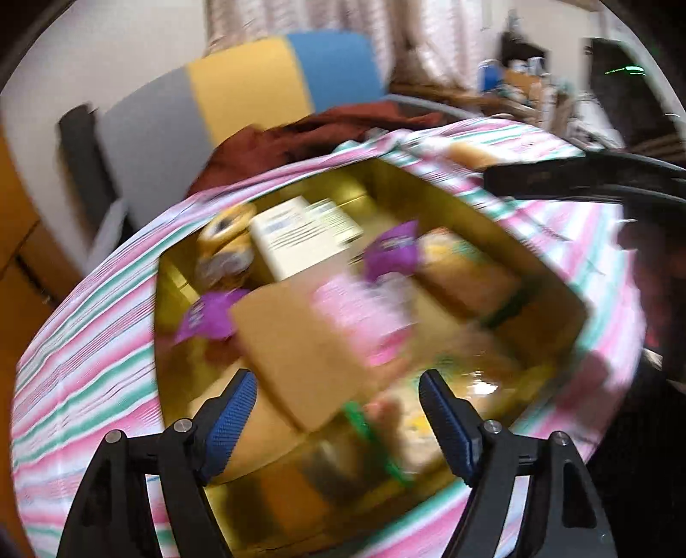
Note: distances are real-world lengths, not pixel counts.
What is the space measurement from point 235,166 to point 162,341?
42.2 centimetres

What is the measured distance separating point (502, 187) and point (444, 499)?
7.05 inches

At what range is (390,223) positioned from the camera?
27.5 centimetres

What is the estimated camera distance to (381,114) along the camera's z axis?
1.770 feet

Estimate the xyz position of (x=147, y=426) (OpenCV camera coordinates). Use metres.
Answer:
(-0.168, 0.112, 0.170)

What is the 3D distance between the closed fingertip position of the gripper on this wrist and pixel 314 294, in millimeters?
68

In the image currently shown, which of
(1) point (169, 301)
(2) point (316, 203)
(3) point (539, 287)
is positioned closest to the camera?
(3) point (539, 287)

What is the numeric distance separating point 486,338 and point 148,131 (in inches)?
39.88

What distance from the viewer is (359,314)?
0.547 ft

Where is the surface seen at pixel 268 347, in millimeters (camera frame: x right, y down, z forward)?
(-36, 24, 132)

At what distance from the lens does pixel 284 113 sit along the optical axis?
0.760m

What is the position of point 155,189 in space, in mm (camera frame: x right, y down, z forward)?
(-619, -376, 688)

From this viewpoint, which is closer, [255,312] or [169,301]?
[255,312]

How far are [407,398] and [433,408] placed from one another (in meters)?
0.048

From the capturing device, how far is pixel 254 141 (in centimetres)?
49.5

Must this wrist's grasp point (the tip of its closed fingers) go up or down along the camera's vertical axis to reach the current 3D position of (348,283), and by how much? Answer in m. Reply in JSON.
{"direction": "up", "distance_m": 0.047}

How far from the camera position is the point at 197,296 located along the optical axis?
25.6cm

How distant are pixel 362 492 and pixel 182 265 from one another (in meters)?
0.262

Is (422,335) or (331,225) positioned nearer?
(422,335)

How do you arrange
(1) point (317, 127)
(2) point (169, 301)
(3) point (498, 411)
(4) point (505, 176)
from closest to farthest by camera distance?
(4) point (505, 176)
(3) point (498, 411)
(2) point (169, 301)
(1) point (317, 127)

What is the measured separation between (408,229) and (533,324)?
0.429 feet

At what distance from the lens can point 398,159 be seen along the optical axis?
14.97 inches

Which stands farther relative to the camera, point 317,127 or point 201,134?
point 201,134

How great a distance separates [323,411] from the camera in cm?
12.1

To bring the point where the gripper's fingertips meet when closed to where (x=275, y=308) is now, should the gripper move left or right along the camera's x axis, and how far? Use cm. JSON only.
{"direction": "left", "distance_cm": 3.4}

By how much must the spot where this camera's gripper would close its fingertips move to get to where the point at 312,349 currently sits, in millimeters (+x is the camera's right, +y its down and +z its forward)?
(-12, -10, 2)

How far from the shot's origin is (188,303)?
24.5cm
